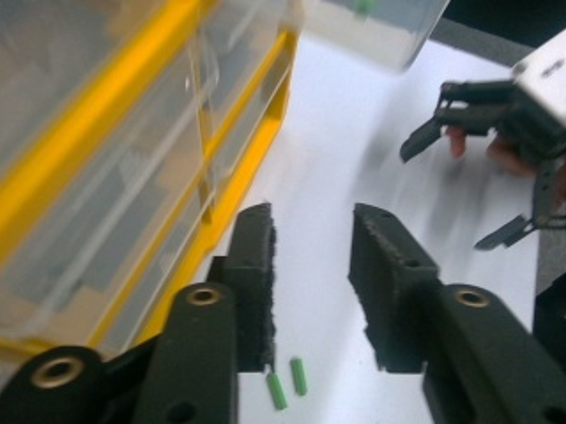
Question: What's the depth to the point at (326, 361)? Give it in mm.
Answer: around 292 millimeters

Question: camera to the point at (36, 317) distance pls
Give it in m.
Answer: around 0.123 meters

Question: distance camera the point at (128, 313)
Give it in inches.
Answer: around 7.5 inches

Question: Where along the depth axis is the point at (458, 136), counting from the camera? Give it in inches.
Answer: around 12.5 inches

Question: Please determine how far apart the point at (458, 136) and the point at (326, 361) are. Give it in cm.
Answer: around 21.0 centimeters

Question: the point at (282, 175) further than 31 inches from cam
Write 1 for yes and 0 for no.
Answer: 0

